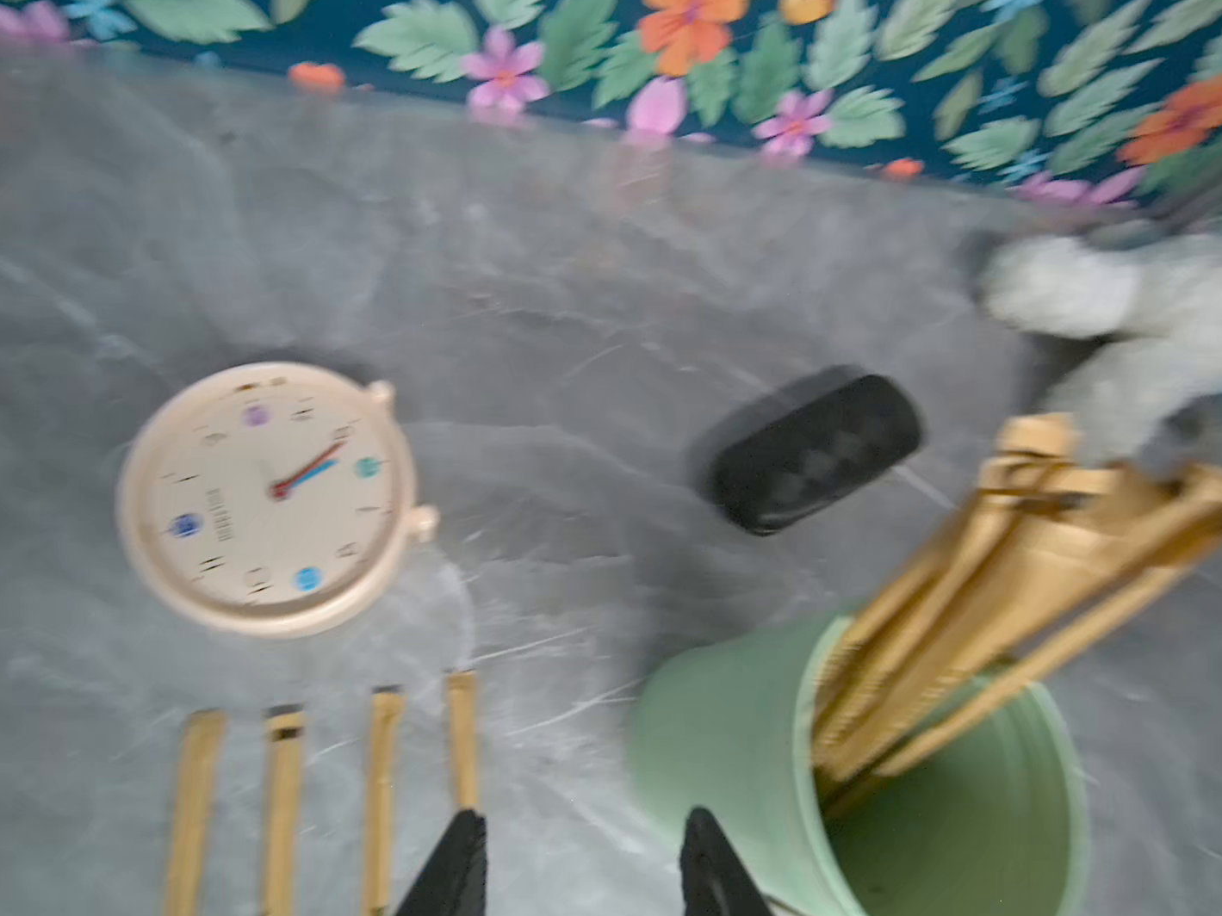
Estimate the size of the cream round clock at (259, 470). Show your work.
Real span: about 12.8 cm
Edges: (224, 371), (316, 631)
Apparent span = sqrt((316 - 224)^2 + (631 - 371)^2) = 276 px
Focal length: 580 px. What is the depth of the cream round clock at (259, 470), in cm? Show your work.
Depth = focal length * real span / apparent span = 580 * 12.8 / 276 = 26.9 cm
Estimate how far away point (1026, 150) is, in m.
0.537
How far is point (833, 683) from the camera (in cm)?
20.5
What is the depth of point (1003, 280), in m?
0.467
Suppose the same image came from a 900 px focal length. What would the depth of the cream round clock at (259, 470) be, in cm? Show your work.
Depth = focal length * real span / apparent span = 900 * 12.8 / 276 = 41.7 cm
